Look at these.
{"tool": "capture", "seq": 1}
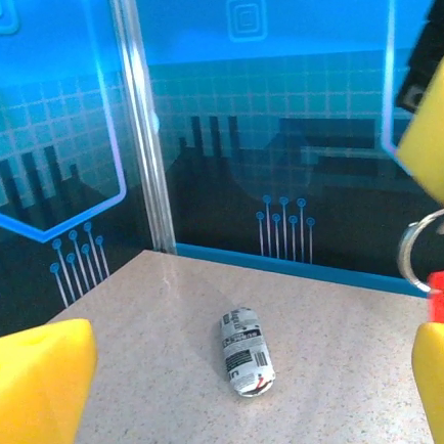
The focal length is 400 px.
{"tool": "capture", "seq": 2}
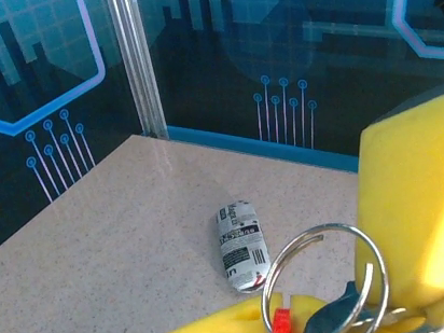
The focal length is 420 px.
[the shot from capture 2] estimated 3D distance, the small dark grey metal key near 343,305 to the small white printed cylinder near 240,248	20.0 inches
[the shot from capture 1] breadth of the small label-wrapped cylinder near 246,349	2.4 inches
